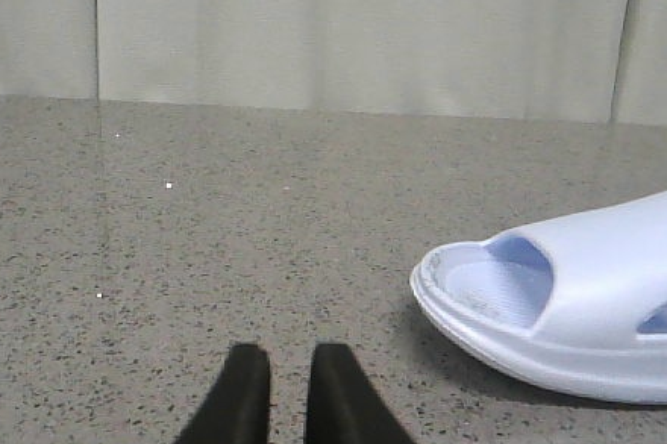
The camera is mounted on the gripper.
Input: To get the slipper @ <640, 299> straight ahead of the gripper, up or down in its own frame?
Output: down
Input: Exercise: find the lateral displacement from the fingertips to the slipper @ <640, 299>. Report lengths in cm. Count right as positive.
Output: 12.5
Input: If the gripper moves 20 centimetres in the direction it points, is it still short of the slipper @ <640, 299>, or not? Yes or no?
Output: No
